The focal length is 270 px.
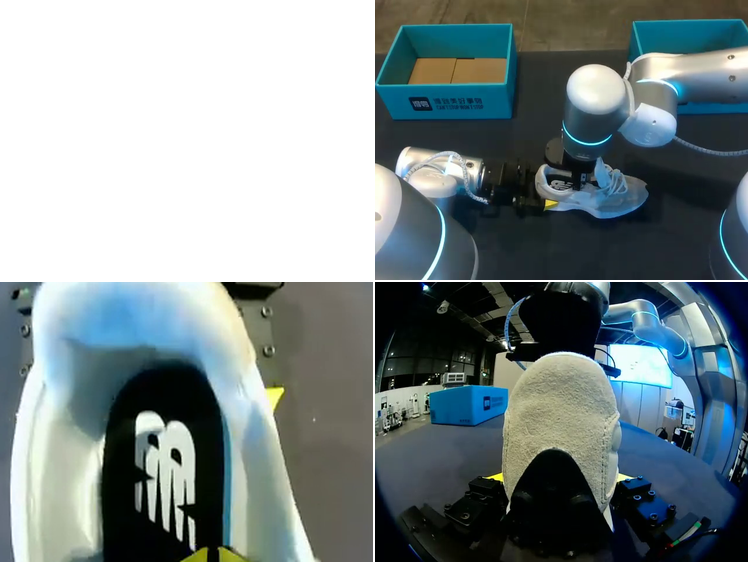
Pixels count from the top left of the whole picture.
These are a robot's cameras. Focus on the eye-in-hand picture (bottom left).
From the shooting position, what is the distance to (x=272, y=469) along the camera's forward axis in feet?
0.244

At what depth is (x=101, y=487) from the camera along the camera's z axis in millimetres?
115

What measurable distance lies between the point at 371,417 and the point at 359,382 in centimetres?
2.7

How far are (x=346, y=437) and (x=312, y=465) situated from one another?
1.32 inches

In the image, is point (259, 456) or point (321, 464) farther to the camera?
point (321, 464)

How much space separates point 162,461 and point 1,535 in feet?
0.424

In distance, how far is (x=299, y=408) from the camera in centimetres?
16.4

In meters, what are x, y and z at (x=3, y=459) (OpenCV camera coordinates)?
(-0.121, 0.021, 0.149)

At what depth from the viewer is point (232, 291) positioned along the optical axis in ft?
0.390

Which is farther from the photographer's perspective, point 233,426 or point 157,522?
point 157,522

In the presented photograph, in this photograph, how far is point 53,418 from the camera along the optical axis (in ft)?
0.262

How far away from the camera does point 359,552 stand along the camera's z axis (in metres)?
0.147

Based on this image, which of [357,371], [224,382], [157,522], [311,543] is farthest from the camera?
[357,371]

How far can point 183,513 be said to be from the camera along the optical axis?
0.366 ft

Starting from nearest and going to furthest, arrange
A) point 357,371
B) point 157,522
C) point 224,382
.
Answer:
point 224,382, point 157,522, point 357,371

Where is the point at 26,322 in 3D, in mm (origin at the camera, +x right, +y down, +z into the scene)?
(-79, -50, 111)

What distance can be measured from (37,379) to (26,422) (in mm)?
12

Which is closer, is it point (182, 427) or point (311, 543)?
point (182, 427)

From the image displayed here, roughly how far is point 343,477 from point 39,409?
174 mm

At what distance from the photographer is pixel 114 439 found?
0.119 metres

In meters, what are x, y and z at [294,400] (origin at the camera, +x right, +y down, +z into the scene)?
(0.069, -0.015, 0.164)

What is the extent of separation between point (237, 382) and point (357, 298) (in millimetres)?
206

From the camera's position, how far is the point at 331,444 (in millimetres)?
160
